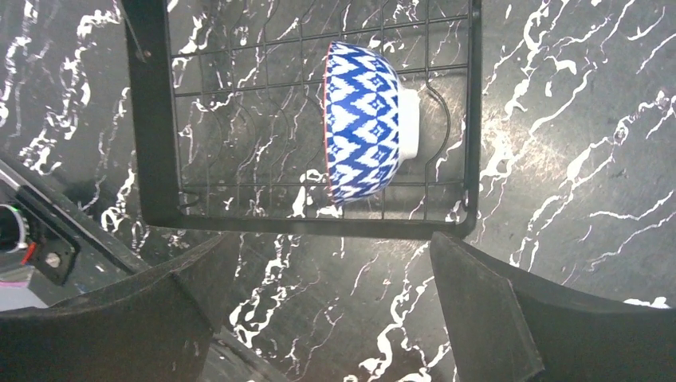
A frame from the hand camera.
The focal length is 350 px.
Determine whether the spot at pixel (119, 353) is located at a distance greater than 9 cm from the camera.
Nope
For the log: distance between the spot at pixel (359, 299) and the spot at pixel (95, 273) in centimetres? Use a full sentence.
The 3D distance between the spot at pixel (359, 299) and the spot at pixel (95, 273) comes to 35 cm.
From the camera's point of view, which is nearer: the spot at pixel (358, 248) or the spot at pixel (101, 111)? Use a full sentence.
Between the spot at pixel (358, 248) and the spot at pixel (101, 111), the lens is nearest to the spot at pixel (358, 248).
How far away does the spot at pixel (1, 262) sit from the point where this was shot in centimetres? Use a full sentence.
The range from the camera to the spot at pixel (1, 262) is 49 cm.
